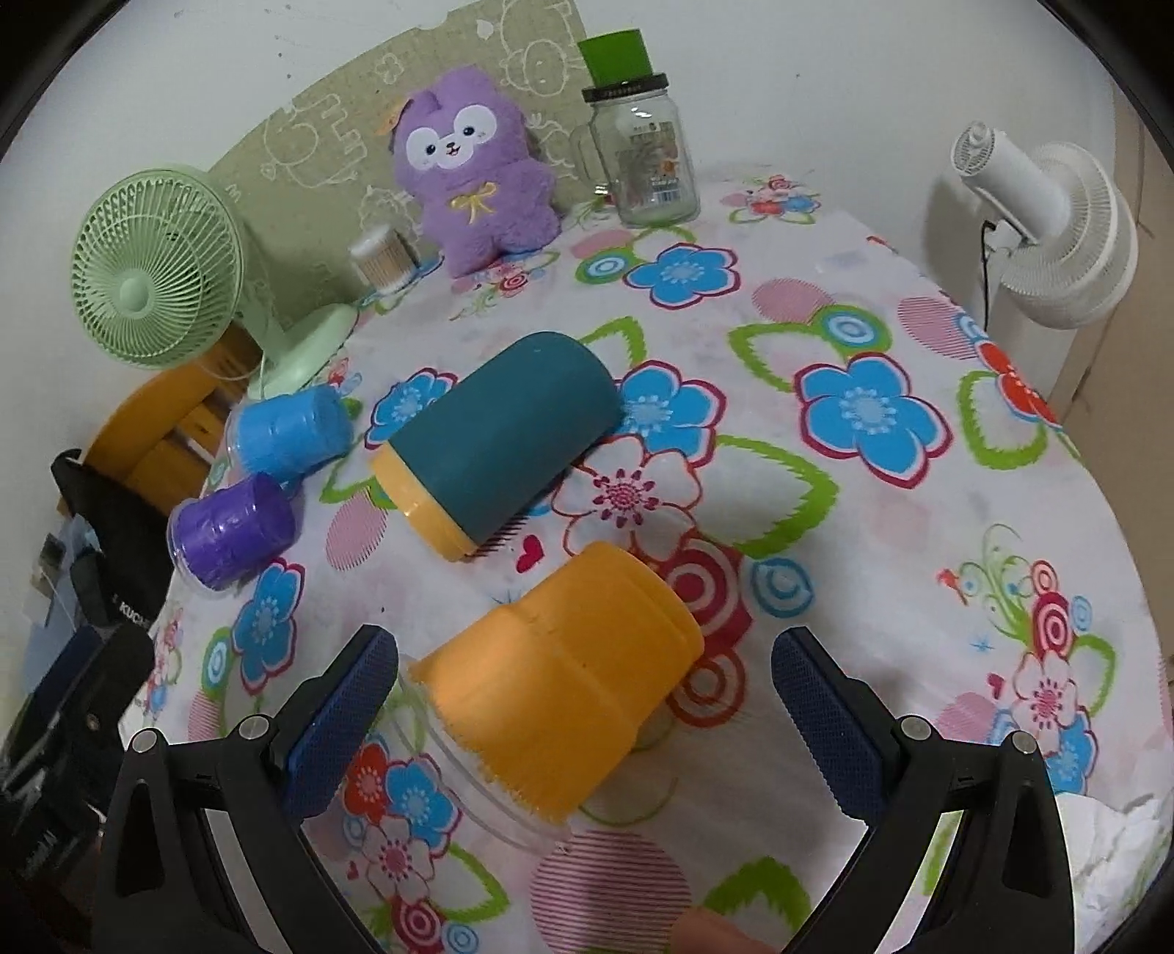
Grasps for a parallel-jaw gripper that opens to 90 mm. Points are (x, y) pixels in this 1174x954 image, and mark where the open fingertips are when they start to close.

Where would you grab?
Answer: [[499, 790], [660, 550]]

